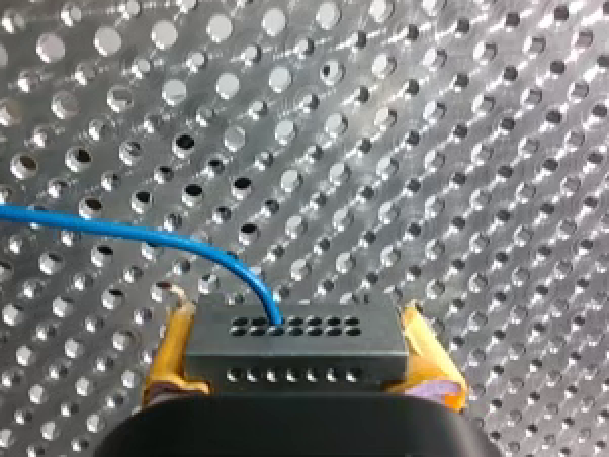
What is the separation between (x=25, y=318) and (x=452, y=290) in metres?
0.186

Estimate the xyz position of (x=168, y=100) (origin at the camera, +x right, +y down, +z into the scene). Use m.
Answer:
(-0.051, -0.048, 0.228)

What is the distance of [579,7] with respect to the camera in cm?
24.2

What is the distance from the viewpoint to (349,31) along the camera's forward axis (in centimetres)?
23.0

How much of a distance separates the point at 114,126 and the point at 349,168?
9.3 cm

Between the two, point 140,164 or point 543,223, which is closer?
point 140,164

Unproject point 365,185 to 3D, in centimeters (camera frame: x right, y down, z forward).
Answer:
(2.5, -1.8, 25.4)

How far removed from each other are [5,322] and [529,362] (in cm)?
24.2

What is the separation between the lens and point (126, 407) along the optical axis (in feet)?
0.900

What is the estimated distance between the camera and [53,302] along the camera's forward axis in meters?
0.250

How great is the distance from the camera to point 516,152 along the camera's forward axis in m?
0.260

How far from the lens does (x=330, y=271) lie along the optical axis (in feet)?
0.872

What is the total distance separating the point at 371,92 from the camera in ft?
0.788

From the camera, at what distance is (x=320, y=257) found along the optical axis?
0.263m

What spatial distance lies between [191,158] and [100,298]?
0.235ft

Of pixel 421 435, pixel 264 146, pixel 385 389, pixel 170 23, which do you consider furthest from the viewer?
pixel 264 146

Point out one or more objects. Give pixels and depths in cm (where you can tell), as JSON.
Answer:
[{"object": "connector", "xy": [296, 344], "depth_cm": 11.4}, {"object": "blue cable", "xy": [55, 221]}]

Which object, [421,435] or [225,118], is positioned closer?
[421,435]
